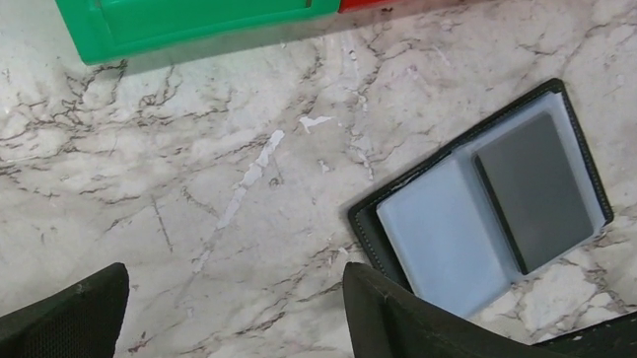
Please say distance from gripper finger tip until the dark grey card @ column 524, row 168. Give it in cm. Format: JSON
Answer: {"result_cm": 20.0}
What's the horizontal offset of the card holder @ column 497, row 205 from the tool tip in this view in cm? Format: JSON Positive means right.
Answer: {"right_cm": 15.1}
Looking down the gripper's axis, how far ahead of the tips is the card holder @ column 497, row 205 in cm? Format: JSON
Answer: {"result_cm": 8.5}
